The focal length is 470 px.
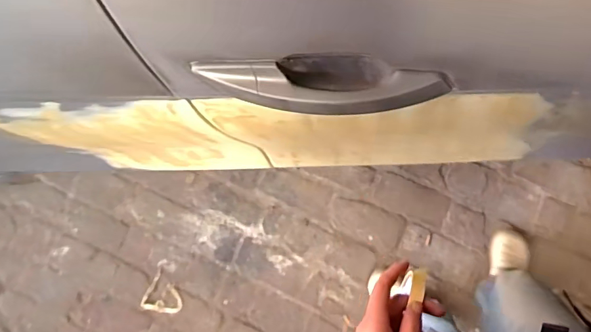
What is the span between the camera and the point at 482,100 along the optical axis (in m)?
0.519

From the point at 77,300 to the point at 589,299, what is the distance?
5.117 feet

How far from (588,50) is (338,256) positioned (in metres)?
1.098

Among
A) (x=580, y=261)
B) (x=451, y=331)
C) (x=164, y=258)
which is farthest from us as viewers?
(x=164, y=258)

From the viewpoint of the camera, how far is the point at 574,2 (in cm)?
41.2

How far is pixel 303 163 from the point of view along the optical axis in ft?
2.940

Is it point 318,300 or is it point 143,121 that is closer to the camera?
point 143,121

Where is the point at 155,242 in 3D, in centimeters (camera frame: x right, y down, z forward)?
(-42.0, 23.5, 152.6)

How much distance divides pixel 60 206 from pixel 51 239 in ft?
0.343

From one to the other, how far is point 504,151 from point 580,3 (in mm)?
410

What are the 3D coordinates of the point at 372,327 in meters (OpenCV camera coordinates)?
(0.075, 0.155, 0.450)

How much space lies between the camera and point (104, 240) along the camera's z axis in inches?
60.84

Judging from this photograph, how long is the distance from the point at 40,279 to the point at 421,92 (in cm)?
149.8

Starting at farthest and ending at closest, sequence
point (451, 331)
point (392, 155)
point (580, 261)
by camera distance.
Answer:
point (580, 261), point (451, 331), point (392, 155)

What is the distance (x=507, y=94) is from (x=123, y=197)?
132.1 cm

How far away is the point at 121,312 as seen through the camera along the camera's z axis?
60.26 inches

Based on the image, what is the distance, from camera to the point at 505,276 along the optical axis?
942 mm

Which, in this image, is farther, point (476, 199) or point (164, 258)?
point (164, 258)

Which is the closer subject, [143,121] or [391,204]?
[143,121]

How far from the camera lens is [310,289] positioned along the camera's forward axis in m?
1.453

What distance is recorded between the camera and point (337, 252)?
1.453 meters

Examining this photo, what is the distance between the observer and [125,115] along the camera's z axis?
586 mm

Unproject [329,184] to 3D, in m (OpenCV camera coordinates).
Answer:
(0.110, 0.056, 1.459)
